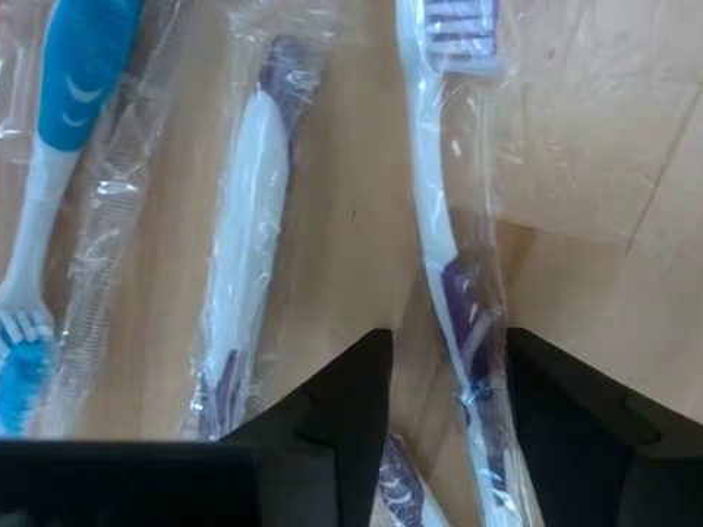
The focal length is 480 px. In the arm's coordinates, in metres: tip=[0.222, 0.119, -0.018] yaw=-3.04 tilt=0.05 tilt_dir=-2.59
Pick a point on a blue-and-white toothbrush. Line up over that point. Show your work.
Blue-and-white toothbrush: pixel (53, 191)
Spot straight below the gripper: (447, 346)
Error right in the picture: about -0.077 m
Error up in the picture: about 0.037 m
Picture right, in the arm's axes = (cos(yaw), sin(yaw)) = (cos(-3.04), sin(-3.04)) = (-0.995, -0.101)
Picture up, in the arm's axes = (-sin(yaw), cos(yaw)) = (0.101, -0.995)
Move = error right * picture right + error up * picture up = -0.077 * (-0.995, -0.101) + 0.037 * (0.101, -0.995) = (0.080, -0.029) m
Goal = tip + move = (0.222, 0.119) + (0.080, -0.029) = (0.302, 0.090) m
Length of the move = sqrt(0.080^2 + (-0.029)^2) = 0.085 m
Lined up before the move (within 0.02 m)? 0.085 >= 0.02, so no
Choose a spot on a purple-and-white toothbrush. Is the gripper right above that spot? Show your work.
Purple-and-white toothbrush: pixel (450, 251)
Spot straight below the gripper: (447, 346)
Error right in the picture: about -0.002 m
Error up in the picture: about 0.025 m
Picture right, in the arm's axes = (cos(yaw), sin(yaw)) = (cos(-3.04), sin(-3.04)) = (-0.995, -0.101)
Picture up, in the arm's axes = (-sin(yaw), cos(yaw)) = (0.101, -0.995)
Move = error right * picture right + error up * picture up = -0.002 * (-0.995, -0.101) + 0.025 * (0.101, -0.995) = (0.005, -0.025) m
Goal = tip + move = (0.222, 0.119) + (0.005, -0.025) = (0.227, 0.094) m
Length of the move = sqrt(0.005^2 + (-0.025)^2) = 0.025 m
Lined up (within 0.02 m)? 0.025 >= 0.02, so no
